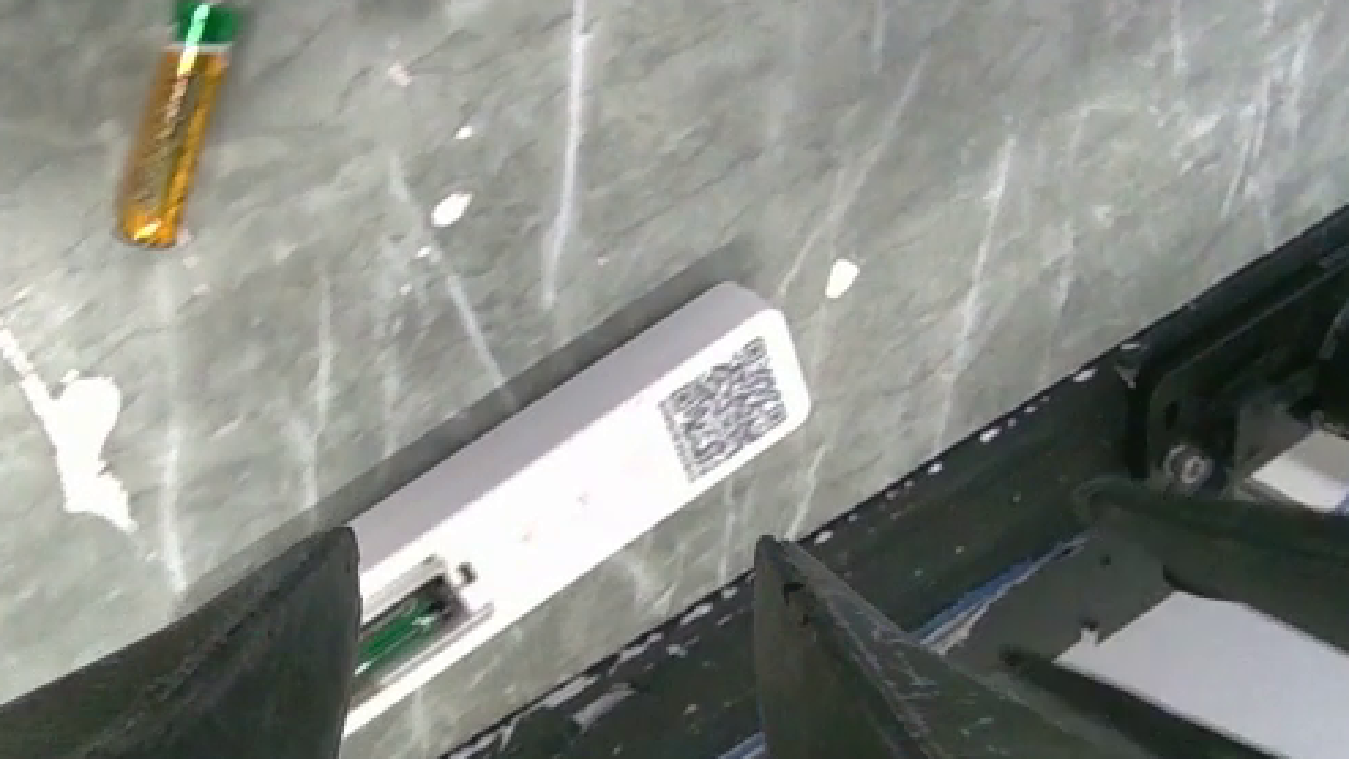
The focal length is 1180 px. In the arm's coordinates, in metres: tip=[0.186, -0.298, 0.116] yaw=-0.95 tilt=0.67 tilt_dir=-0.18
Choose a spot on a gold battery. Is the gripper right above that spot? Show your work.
Gold battery: at (181, 99)
Where the gripper would land: (311, 307)
Error right in the image ≈ -0.022 m
Error up in the image ≈ 0.044 m
Image right, in the arm's axes = (cos(yaw), sin(yaw)) = (cos(-0.95), sin(-0.95)) = (0.582, -0.813)
Image up, in the arm's axes = (-sin(yaw), cos(yaw)) = (0.813, 0.582)
Move = error right * image right + error up * image up = -0.022 * (0.582, -0.813) + 0.044 * (0.813, 0.582) = (0.023, 0.043) m
New position = tip + move = (0.186, -0.298) + (0.023, 0.043) = (0.209, -0.255) m
Distance to move = sqrt(0.023^2 + 0.043^2) = 0.049 m
Lined up (within 0.02 m)? 0.049 >= 0.02, so no
